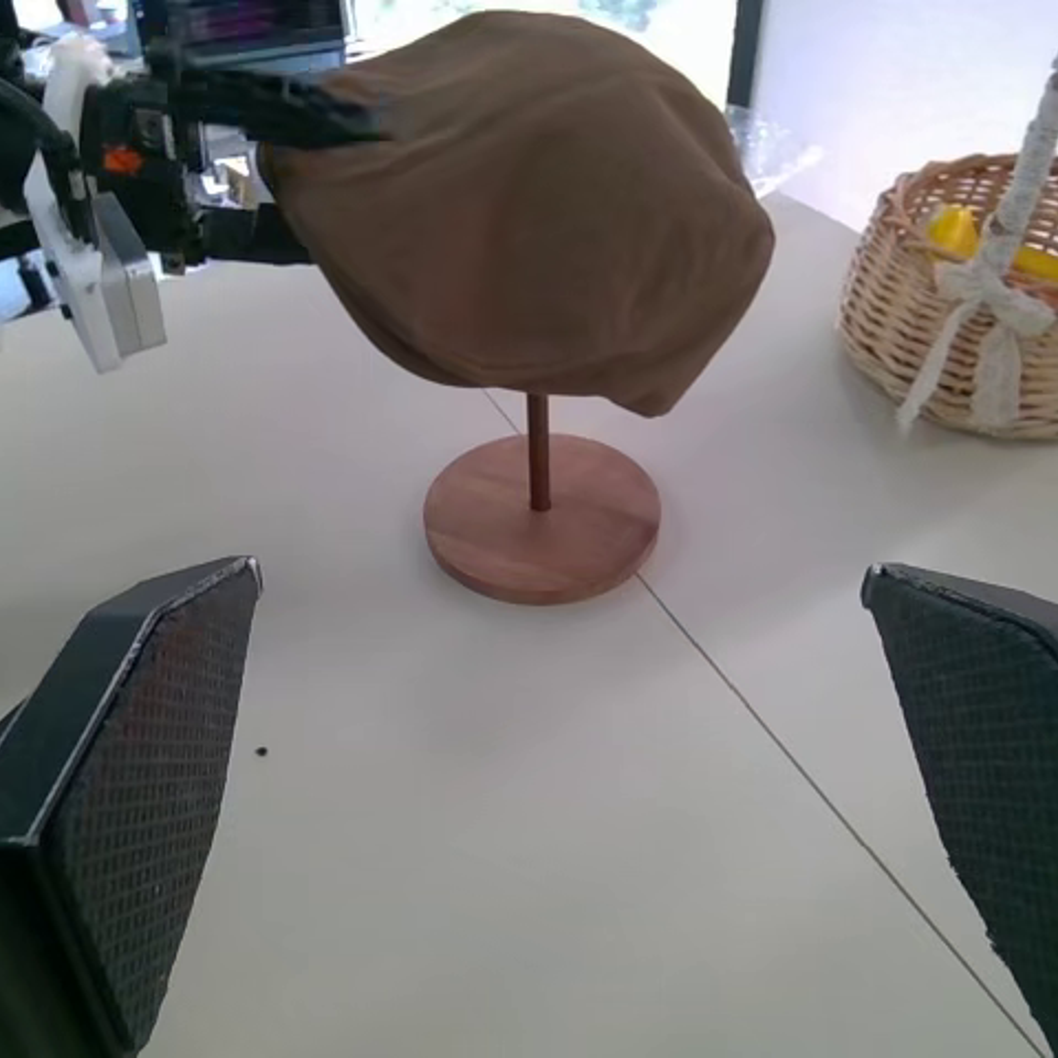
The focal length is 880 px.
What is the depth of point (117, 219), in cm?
29.8
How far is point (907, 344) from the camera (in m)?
0.536
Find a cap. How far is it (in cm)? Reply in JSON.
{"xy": [527, 199], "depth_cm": 32.9}
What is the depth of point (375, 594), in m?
0.477
